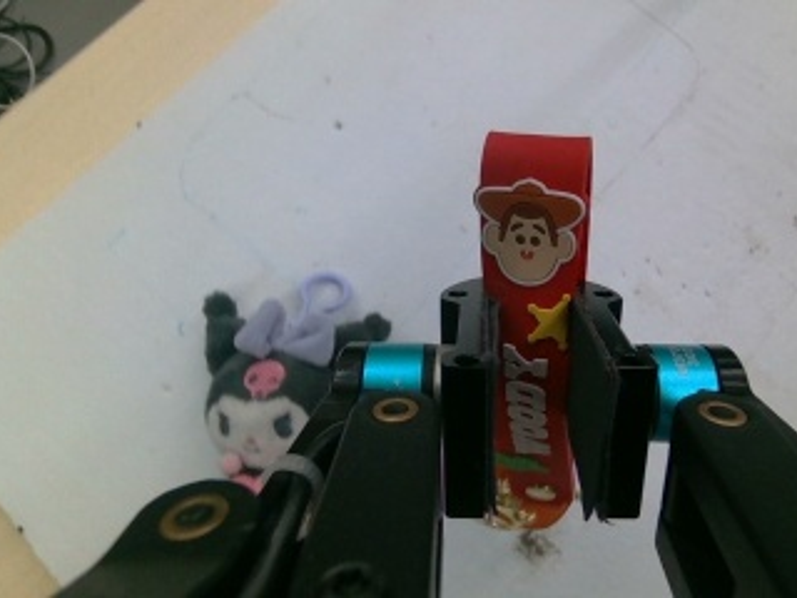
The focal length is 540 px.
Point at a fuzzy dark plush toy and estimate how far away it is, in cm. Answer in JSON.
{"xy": [270, 352], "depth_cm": 25.5}
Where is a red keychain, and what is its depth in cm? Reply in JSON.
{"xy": [534, 305], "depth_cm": 10.5}
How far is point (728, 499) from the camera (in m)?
0.06
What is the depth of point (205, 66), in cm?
33.7
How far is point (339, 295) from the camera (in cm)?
30.7
